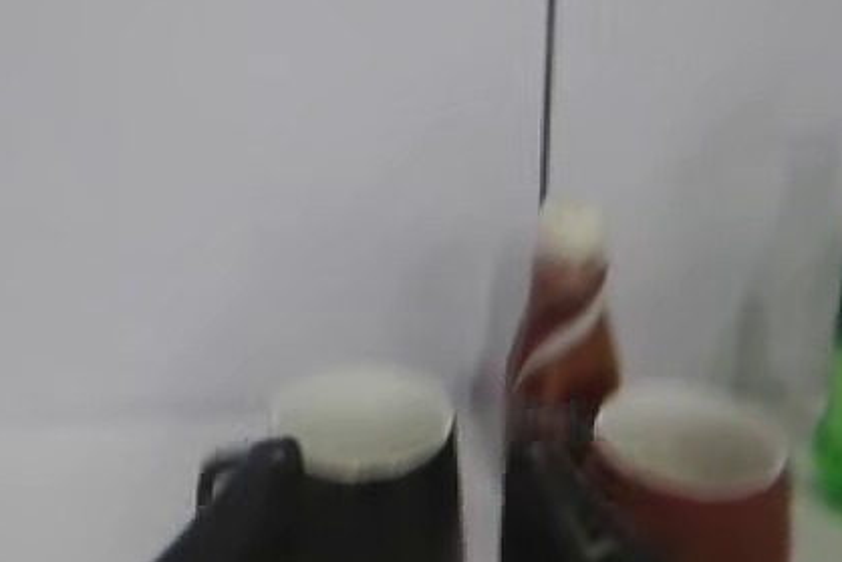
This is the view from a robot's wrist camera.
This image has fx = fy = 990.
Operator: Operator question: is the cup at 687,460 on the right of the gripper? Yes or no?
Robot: yes
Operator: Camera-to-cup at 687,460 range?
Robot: about 44.6 centimetres
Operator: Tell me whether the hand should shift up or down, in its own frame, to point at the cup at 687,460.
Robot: down
